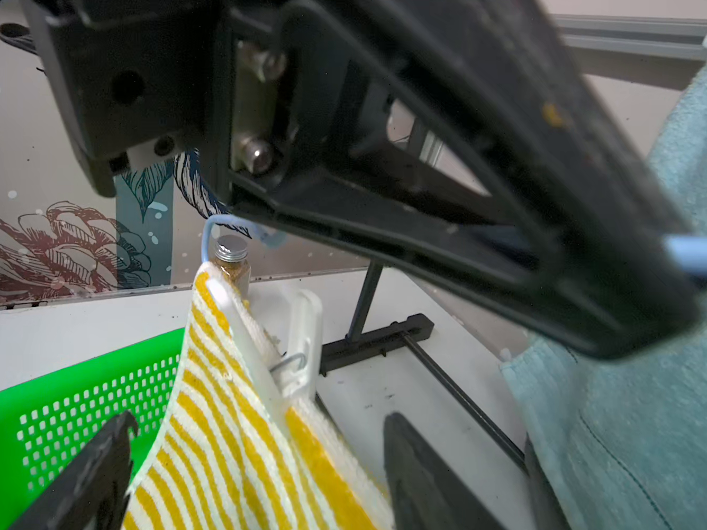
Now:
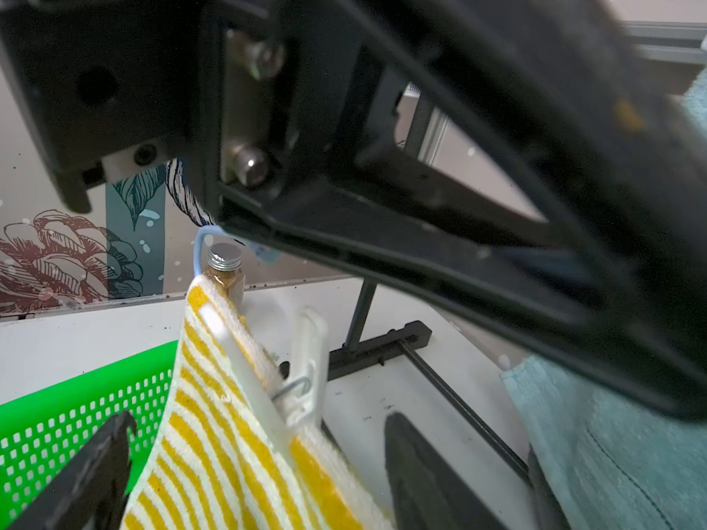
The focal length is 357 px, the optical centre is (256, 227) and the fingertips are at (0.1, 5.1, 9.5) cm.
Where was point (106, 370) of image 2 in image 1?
[118, 353]
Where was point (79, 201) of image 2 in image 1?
[106, 186]
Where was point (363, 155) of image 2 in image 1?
[357, 147]
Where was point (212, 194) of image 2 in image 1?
[223, 180]
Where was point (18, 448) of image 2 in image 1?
[35, 425]
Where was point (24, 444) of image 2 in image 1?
[41, 420]
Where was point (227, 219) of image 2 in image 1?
[236, 204]
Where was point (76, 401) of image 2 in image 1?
[90, 382]
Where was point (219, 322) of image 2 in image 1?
[222, 292]
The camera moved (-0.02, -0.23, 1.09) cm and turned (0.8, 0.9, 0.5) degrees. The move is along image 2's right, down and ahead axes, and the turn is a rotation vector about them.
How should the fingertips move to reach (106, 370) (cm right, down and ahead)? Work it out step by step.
In image 1: (118, 353)
Lens distortion: small
With the camera's turn undone = (118, 353) rotated by (-0.8, -0.9, -0.5) degrees = (112, 361)
Shift in y = 361 - 370 = -9 px, too small to triangulate
Depth ~ 29.3 cm
Right of the camera ~ -12.4 cm
Down from the camera ~ 11.0 cm
From the fingertips = (right, down, depth) - fingertips = (-12.4, 11.0, 29.3) - (0.1, 5.1, 9.5) = (-12.5, 5.9, 19.8) cm
Between the fingers? no
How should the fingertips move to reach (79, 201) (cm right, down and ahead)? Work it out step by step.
In image 1: (106, 186)
Lens distortion: small
With the camera's turn undone = (106, 186) rotated by (-0.8, -0.9, -0.5) degrees = (99, 192)
Shift in x = 99 - 79 = 20 px
Pixels from centre = 99 - 256 = -157 px
Depth = (focal length * move right - pixels from centre * move ahead) / shift = (357 * (-0.02) - (-157) * 1.09) / 20 = (-7.14 - (-171.13)) / 20 = 163.99 / 20 = 8.2 cm
Right of the camera = (x - centre x) * depth / focal length = (79 - 256) * 8.2 / 357 = -4.1 cm
Down from the camera = (y - centre y) * depth / focal length = (201 - 227) * 8.2 / 357 = -0.6 cm
From the fingertips = (right, down, depth) - fingertips = (-4.1, -0.6, 8.2) - (0.1, 5.1, 9.5) = (-4.2, -5.7, -1.3) cm
Between the fingers? no
